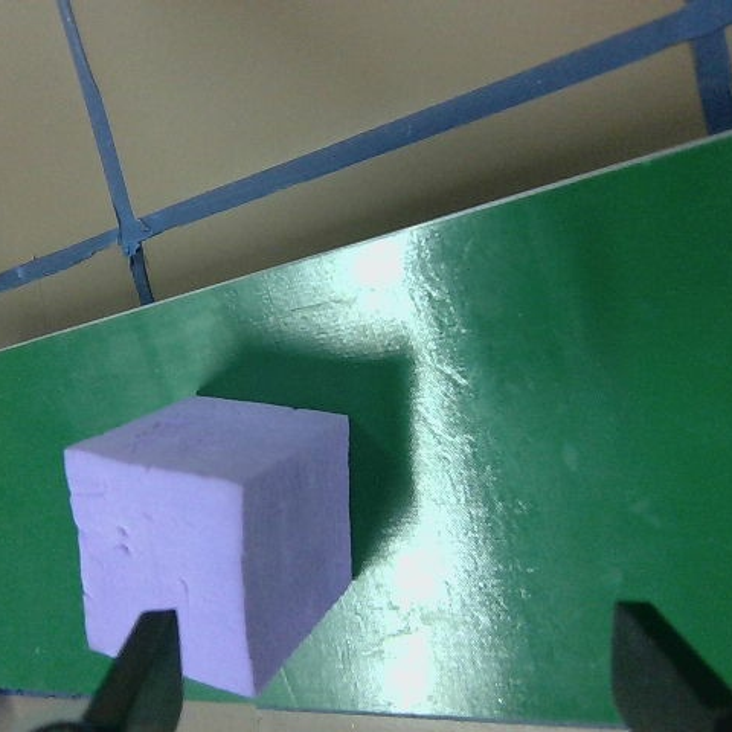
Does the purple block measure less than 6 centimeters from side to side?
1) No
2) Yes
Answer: 1
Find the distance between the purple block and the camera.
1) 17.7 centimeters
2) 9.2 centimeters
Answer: 1
